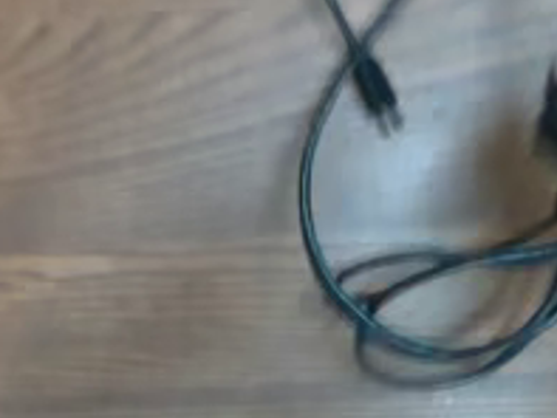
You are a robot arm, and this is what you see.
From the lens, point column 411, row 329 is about 46.1 cm away.
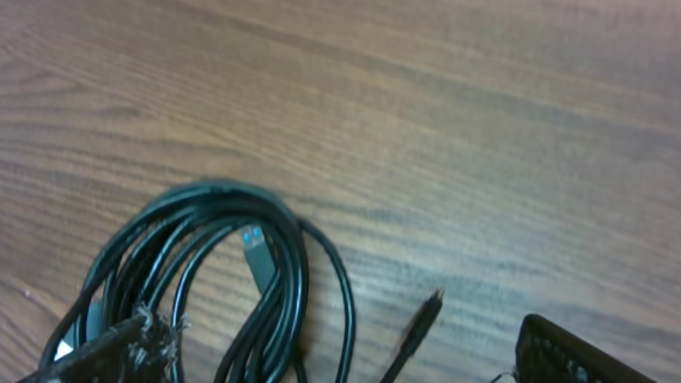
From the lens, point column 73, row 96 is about 26.7 cm away.
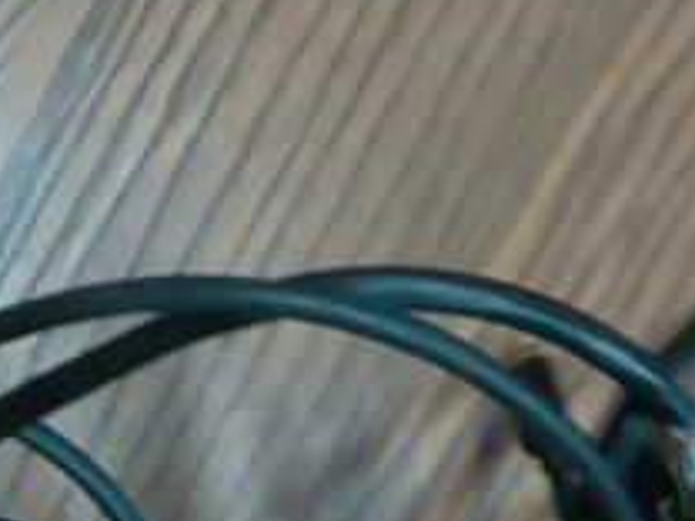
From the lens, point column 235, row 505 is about 23.7 cm away.
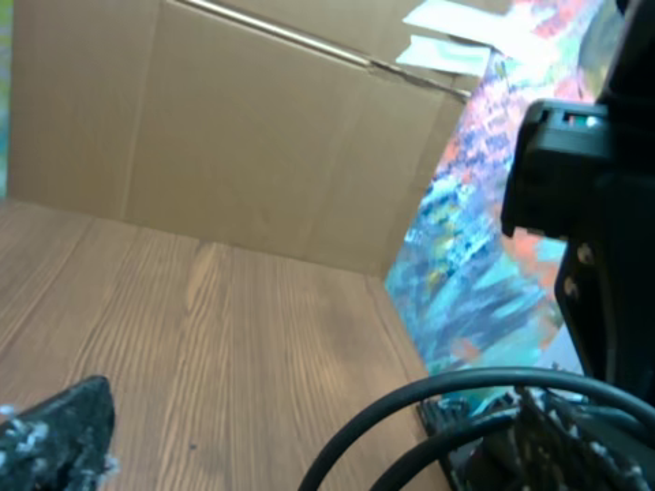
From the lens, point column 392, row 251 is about 103.4 cm away.
